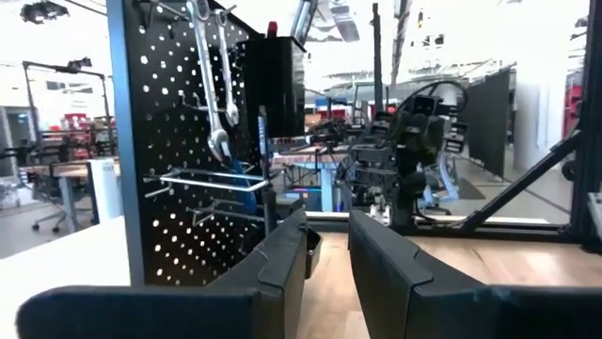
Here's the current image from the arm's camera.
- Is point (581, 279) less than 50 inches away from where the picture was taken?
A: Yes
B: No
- A
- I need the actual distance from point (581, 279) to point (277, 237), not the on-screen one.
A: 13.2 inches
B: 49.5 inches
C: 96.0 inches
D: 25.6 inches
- D
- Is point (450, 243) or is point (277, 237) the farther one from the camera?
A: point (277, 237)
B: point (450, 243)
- B
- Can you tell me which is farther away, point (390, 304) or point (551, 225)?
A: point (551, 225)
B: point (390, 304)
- A
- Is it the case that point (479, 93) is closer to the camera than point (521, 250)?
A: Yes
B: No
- B
